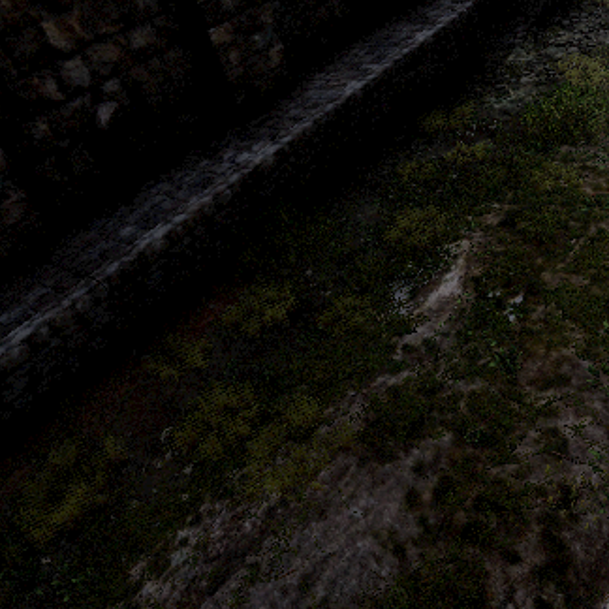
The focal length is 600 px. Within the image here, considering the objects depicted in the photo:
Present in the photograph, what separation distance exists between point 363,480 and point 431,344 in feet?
5.24

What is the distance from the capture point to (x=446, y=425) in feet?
16.6

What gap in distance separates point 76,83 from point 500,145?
19.6ft

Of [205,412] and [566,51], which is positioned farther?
[566,51]

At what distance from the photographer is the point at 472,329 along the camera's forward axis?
5838 millimetres

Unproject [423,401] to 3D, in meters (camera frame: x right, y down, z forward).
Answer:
(1.04, 0.83, 5.17)

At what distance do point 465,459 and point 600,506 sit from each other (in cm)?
102

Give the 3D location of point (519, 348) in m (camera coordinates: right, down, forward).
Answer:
(2.00, 0.40, 5.51)

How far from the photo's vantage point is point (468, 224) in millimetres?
7152

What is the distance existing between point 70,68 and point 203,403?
4941 millimetres

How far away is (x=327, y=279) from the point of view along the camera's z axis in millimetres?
7208

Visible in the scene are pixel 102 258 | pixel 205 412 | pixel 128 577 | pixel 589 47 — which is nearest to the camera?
pixel 128 577

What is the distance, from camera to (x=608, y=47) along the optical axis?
10145mm

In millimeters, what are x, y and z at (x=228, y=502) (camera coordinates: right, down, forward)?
(-626, 1643, 5061)

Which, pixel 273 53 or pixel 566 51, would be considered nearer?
pixel 273 53

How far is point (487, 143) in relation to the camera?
8.87m

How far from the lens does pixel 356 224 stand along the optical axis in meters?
8.03

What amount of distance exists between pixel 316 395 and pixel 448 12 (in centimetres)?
867

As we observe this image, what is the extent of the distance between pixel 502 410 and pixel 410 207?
3.39 meters

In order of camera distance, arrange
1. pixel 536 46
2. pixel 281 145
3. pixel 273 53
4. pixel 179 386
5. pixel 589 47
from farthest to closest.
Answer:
pixel 536 46
pixel 589 47
pixel 273 53
pixel 281 145
pixel 179 386

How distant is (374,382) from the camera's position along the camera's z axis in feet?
18.5

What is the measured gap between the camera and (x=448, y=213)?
762 centimetres

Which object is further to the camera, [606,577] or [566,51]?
[566,51]
